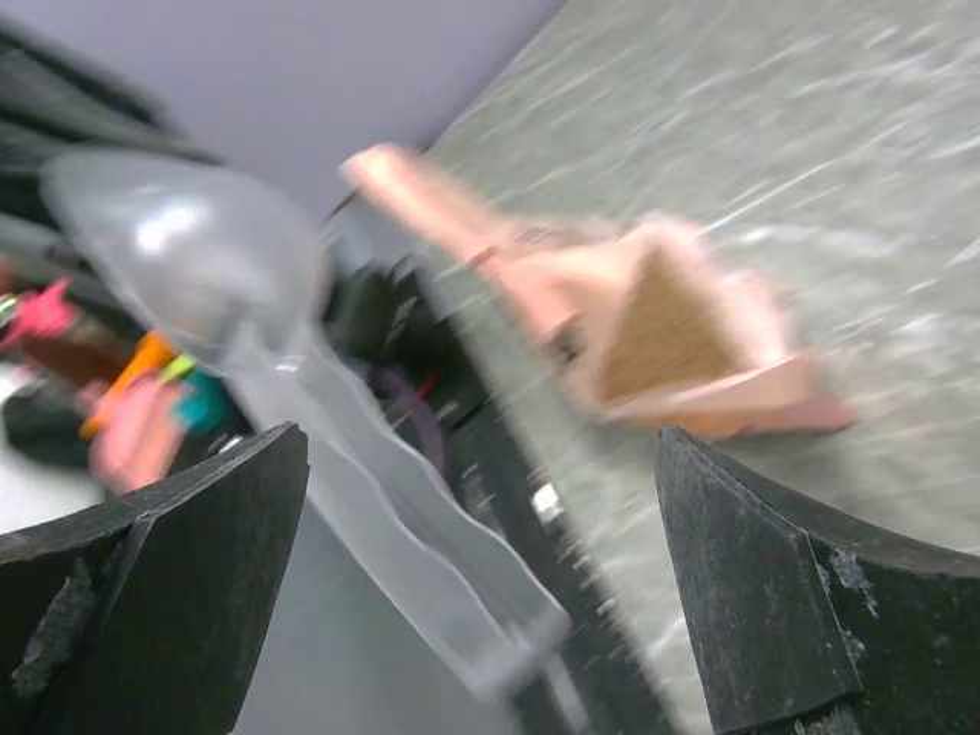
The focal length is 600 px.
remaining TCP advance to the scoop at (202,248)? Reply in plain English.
5.7 centimeters forward.

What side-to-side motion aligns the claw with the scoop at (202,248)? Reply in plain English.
From here, 8.3 centimeters left.

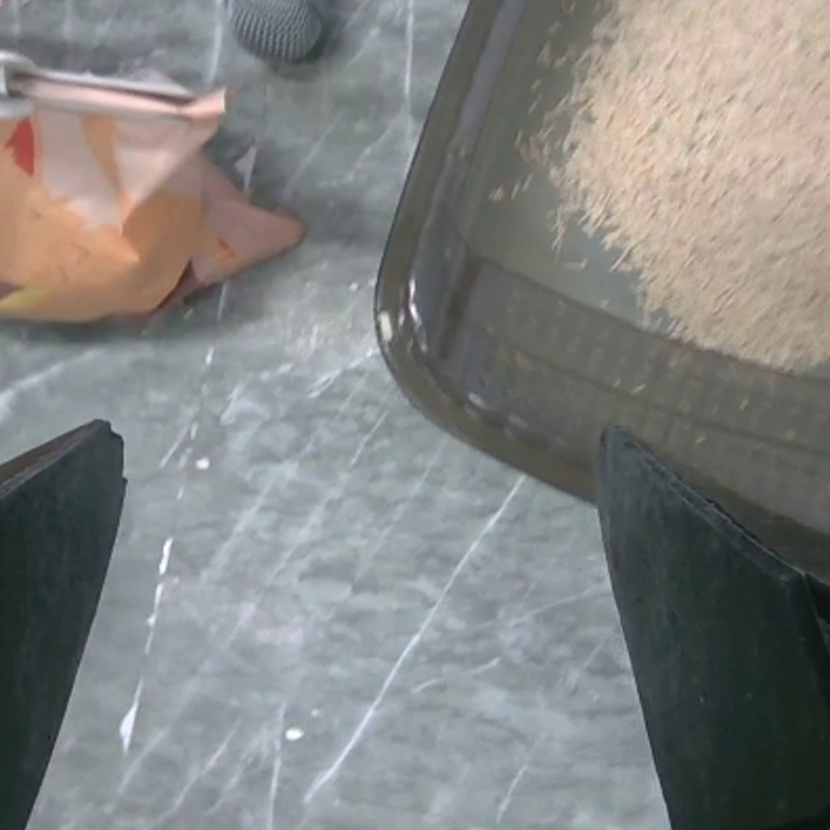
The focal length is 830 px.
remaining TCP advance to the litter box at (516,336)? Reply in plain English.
13.7 centimeters forward.

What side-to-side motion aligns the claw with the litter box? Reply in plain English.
From here, 5.9 centimeters right.

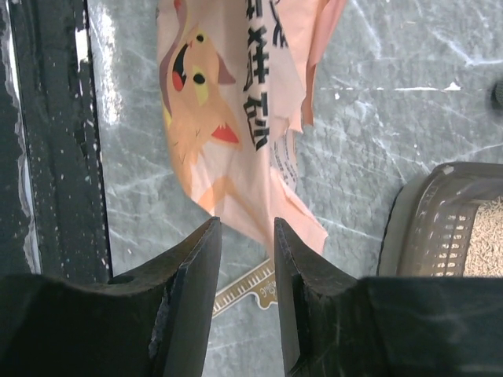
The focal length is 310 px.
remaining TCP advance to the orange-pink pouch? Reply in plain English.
8.2 centimeters forward.

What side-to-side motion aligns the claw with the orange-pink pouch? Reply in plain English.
From here, 0.6 centimeters left.

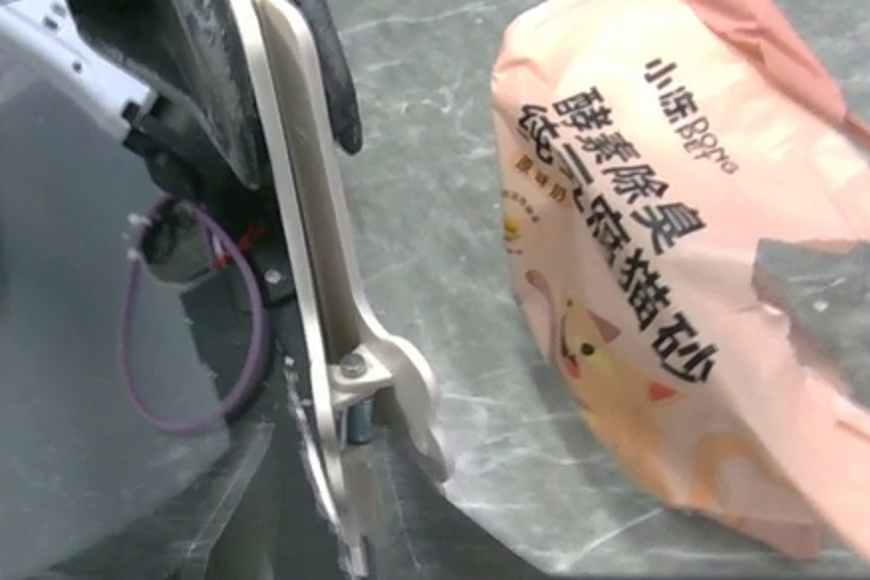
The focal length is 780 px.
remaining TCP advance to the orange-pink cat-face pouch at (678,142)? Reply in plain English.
19.5 centimeters forward.

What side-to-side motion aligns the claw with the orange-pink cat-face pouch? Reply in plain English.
From here, 14.2 centimeters right.

